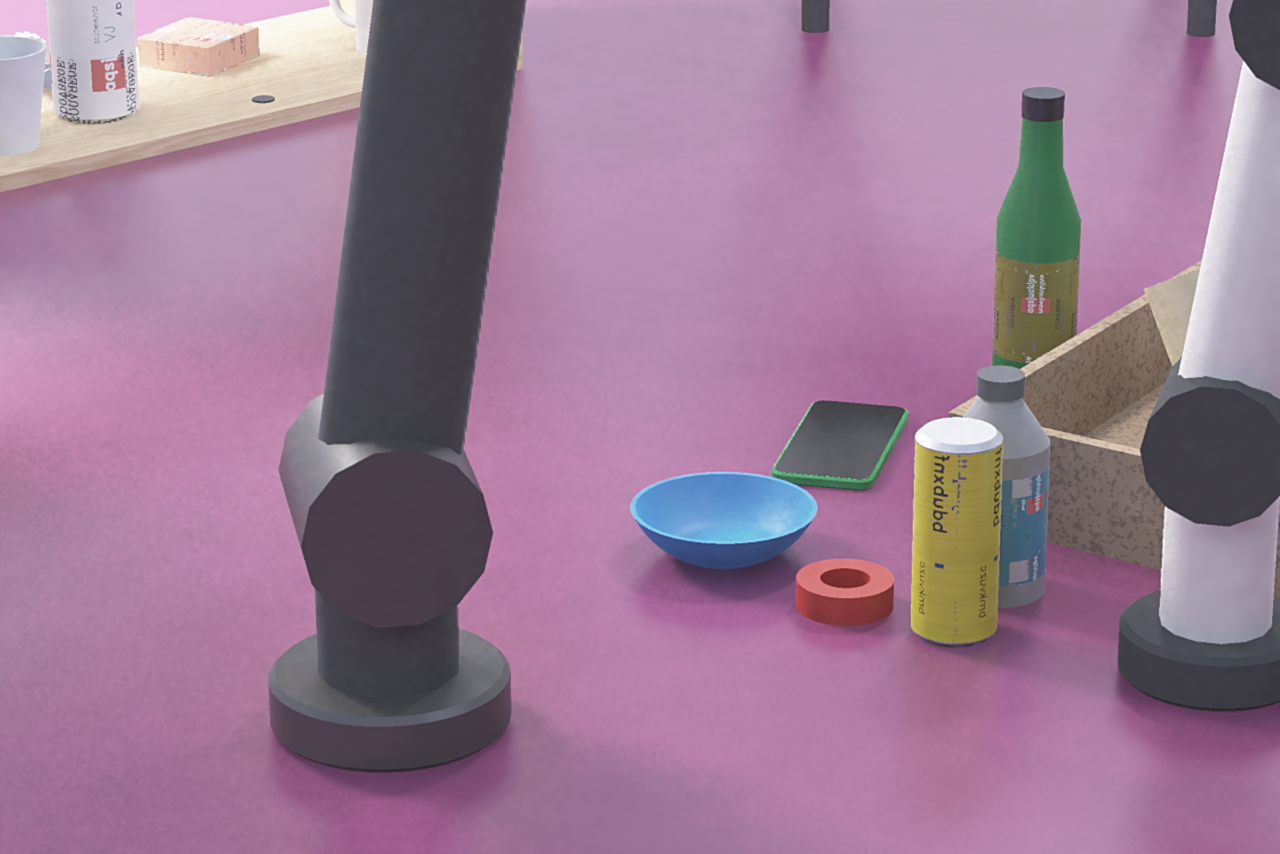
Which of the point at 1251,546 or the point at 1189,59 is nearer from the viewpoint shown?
the point at 1251,546

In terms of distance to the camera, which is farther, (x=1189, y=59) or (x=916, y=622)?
(x=1189, y=59)

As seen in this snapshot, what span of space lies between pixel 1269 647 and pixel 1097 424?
17.61 inches

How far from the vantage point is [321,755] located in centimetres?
206.1

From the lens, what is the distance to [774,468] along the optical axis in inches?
97.18

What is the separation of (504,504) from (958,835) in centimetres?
55.0

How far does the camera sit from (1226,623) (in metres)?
2.128

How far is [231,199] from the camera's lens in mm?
3070

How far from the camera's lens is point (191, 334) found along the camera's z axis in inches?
108.36

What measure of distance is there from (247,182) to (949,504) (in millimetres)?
1107

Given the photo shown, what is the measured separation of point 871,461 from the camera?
8.133ft

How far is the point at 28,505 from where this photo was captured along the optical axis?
243.5 centimetres

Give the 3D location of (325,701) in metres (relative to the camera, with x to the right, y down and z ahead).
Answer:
(-0.180, 0.157, 2.066)

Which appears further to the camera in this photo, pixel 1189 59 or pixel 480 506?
pixel 1189 59

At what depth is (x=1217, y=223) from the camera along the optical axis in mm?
2058

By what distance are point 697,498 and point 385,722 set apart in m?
0.409

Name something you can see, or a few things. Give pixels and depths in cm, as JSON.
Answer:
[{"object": "bottle", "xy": [1036, 241], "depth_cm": 253.4}]

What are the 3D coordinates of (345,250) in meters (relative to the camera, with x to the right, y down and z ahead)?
(-0.164, -0.098, 2.008)
